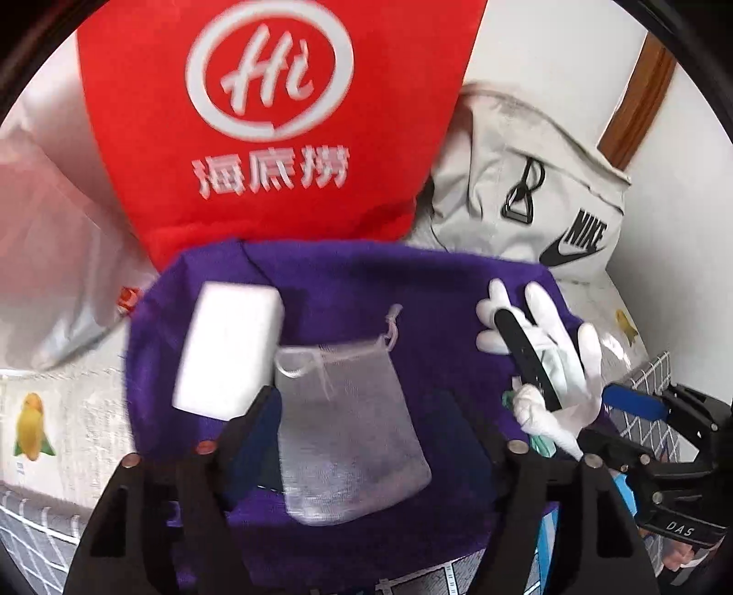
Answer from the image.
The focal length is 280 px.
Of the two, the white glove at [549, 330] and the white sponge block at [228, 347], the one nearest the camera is the white sponge block.
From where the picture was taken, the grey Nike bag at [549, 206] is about 20.3 centimeters away.
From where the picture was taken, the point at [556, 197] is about 19.9 centimeters away.
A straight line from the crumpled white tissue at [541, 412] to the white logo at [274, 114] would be 24.3 centimeters long.
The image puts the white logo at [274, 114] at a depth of 11.6 centimeters.
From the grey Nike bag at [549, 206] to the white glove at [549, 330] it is 11.6 centimeters.
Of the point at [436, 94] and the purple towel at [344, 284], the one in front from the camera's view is the point at [436, 94].
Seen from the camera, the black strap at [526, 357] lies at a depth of 18.9 centimeters.
